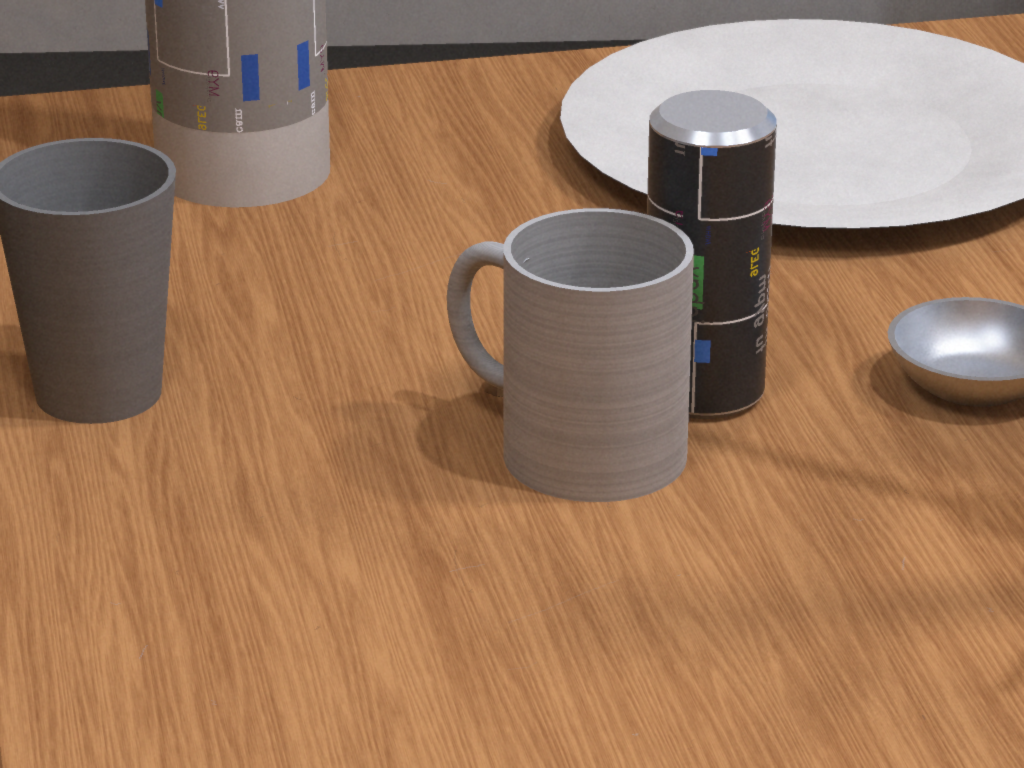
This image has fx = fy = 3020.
1. Distance of the can @ x=725, y=232 from the lens, in m? A rough figure will do.
Depth: 1.3 metres.
2. From this vantage point, how far off is the bowl @ x=963, y=349, in m? A rough figure will do.
About 1.3 metres.
3. Between the cup @ x=90, y=272 and the plate @ x=835, y=112, which is at greater depth?
The plate, it's more distant.
4. Tell me the distance from the camera to the surface at x=984, y=473. (Unit: m) A rough figure will do.
The surface at x=984, y=473 sits about 1.3 metres away.
5. How much distance separates the camera from the surface at x=390, y=653, in m? A rough figure will do.
Looks like 1.1 metres.
6. Which is nearer in depth, the surface at x=522, y=312 or the surface at x=486, y=289?
Going with the surface at x=522, y=312.
7. Can you tell if the surface at x=751, y=211 is more than 2.8 metres away from the camera? Return a boolean.
False
